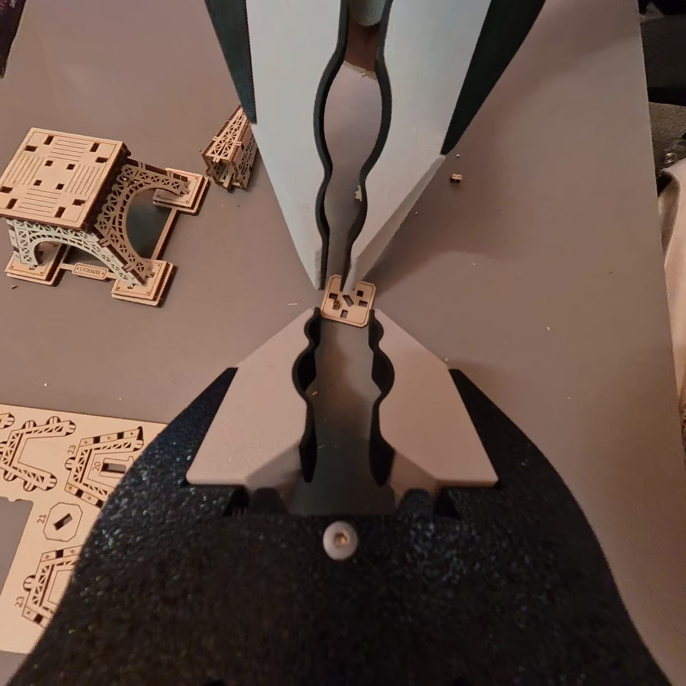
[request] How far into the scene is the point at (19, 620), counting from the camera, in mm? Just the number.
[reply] 116
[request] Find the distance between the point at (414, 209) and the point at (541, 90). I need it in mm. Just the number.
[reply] 132
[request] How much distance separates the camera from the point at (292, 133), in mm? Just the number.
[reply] 92
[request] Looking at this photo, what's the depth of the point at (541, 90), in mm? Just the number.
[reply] 196
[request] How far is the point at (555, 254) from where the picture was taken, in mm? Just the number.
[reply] 165
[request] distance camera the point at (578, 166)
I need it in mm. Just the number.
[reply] 180
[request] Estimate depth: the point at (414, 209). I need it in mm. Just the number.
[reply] 171
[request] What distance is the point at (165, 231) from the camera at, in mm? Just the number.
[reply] 162
